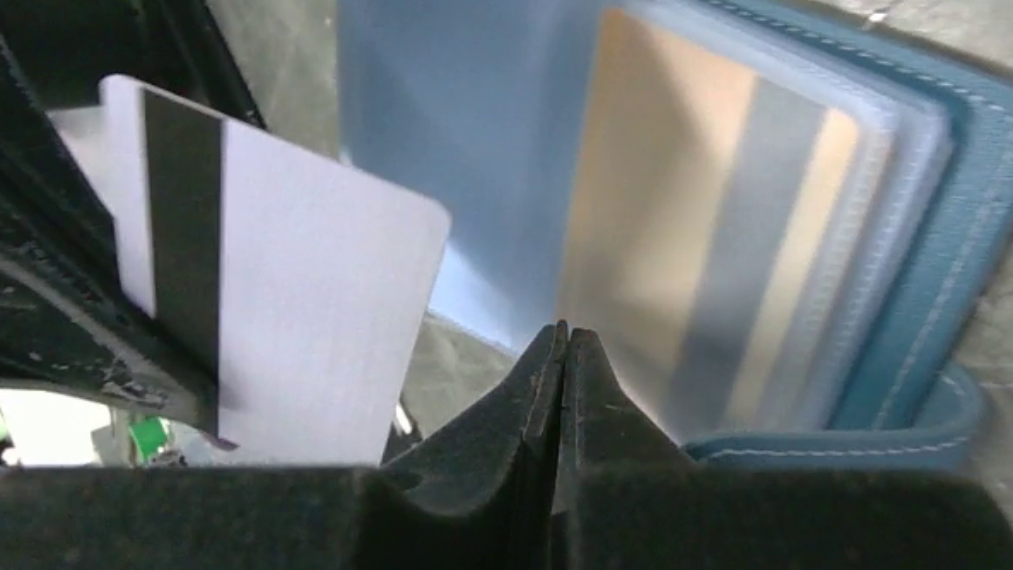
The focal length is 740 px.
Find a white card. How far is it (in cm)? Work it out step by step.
Location: (286, 323)
Endpoints: (118, 253), (412, 344)
Apparent span = √((412 − 118)² + (344 − 253)²) = 308 px
Real span ≈ 5.4 cm
Depth = focal length × real span ÷ apparent span = 740 × 5.4 ÷ 308 = 13.0 cm
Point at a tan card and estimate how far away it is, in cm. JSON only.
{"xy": [660, 221], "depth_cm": 13.4}
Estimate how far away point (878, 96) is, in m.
0.100
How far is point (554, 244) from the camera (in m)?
0.158
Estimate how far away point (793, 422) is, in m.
0.125
